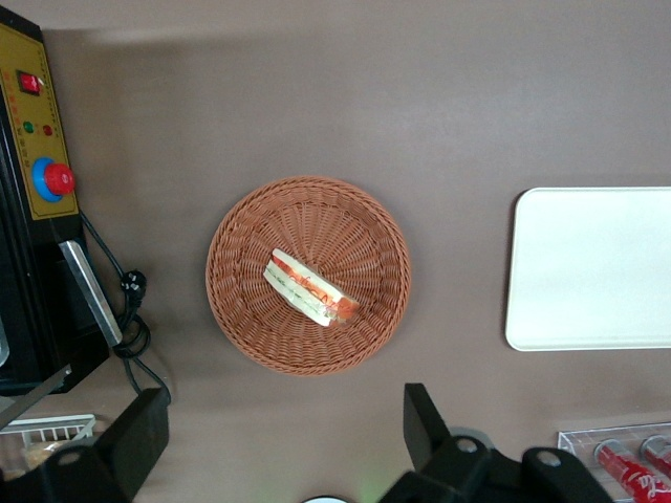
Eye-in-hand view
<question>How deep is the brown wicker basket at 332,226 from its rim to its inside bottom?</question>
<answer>4 centimeters</answer>
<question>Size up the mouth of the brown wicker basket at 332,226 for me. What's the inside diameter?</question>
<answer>28 centimeters</answer>
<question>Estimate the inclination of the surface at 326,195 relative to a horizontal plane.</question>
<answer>49°</answer>
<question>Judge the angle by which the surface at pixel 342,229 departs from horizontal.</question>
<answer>1°</answer>
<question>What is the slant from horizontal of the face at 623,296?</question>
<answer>0°</answer>
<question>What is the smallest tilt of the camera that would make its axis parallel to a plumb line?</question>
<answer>10°</answer>
